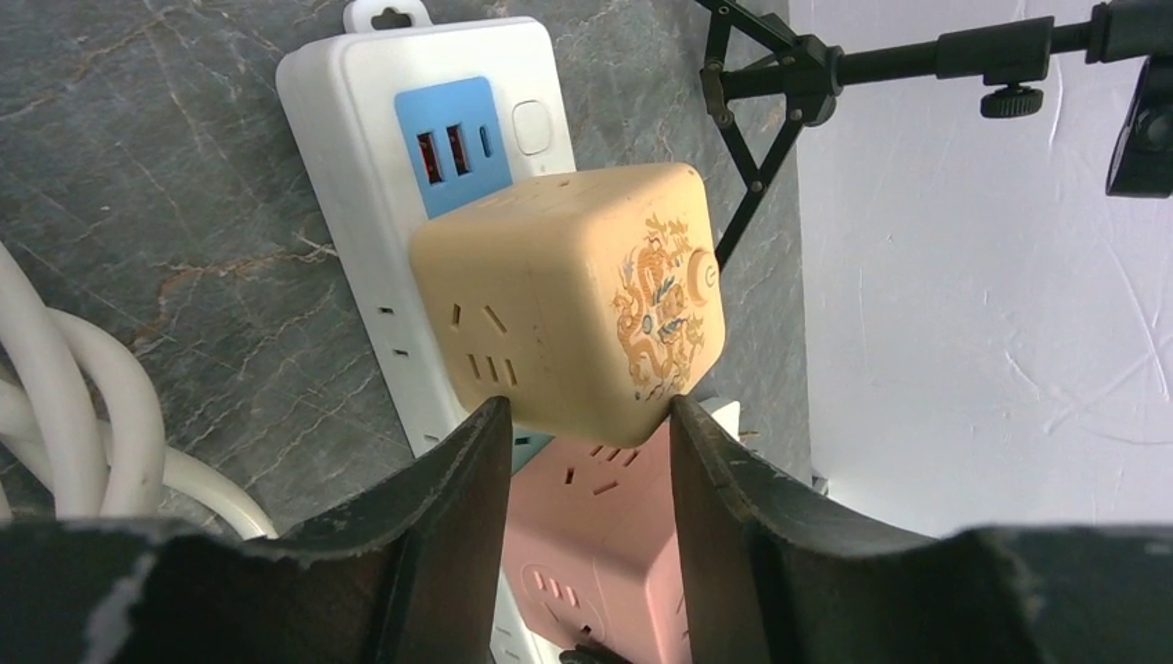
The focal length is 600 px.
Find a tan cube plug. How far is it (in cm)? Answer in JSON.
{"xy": [567, 298], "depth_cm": 12.2}
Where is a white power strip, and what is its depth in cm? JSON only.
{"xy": [346, 139], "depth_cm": 13.6}
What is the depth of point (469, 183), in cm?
15.9
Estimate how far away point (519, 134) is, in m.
0.171
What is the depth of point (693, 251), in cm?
14.5
